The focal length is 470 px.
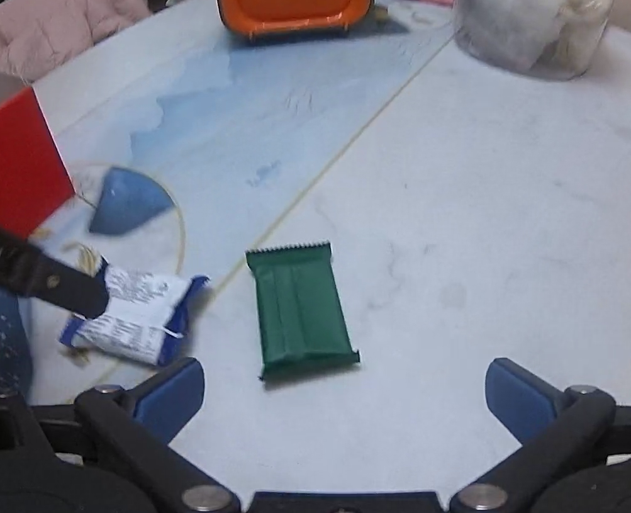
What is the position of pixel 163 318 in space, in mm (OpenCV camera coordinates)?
(-87, 35, 258)

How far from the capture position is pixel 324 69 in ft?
1.57

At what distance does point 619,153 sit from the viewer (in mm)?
366

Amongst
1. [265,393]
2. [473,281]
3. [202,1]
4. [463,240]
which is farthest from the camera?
[202,1]

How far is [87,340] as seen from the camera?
25.3cm

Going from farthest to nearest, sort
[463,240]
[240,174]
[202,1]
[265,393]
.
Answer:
[202,1] > [240,174] > [463,240] > [265,393]

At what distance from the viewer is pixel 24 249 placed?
140 mm

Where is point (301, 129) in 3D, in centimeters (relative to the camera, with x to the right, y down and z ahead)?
(-1.3, -11.1, 40.0)

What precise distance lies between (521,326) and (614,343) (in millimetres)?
64

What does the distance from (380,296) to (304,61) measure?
1.082 feet

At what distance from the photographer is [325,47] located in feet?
1.70

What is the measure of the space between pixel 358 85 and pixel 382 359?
0.31 meters

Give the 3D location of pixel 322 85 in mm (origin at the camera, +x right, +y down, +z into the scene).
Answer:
(5, -172, 452)

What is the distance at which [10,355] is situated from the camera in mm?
258

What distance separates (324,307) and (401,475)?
0.335 ft

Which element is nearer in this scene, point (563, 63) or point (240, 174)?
point (240, 174)

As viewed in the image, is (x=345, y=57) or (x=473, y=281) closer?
(x=473, y=281)

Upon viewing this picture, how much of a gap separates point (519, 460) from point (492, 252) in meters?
0.25

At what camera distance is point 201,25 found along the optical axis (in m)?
0.60

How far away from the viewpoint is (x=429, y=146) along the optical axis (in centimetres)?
37.7

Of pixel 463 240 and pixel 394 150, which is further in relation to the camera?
pixel 394 150

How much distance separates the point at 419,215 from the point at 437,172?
53 mm

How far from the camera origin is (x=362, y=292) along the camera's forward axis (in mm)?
281
